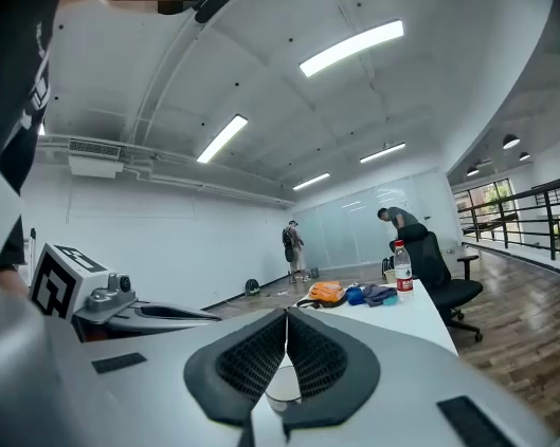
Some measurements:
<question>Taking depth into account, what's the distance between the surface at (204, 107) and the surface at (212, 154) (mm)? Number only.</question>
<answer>957</answer>
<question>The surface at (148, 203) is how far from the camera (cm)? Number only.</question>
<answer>297.5</answer>
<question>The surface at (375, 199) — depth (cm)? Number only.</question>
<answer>463.4</answer>
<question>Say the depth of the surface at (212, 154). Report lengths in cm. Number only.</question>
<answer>264.5</answer>
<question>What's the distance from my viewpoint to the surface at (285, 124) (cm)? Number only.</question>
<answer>343.9</answer>
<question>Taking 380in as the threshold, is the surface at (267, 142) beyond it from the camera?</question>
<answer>no</answer>
